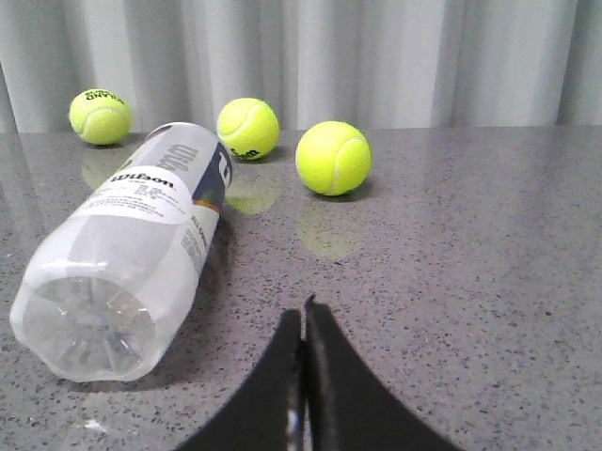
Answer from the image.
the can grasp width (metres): 0.069
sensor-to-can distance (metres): 0.209
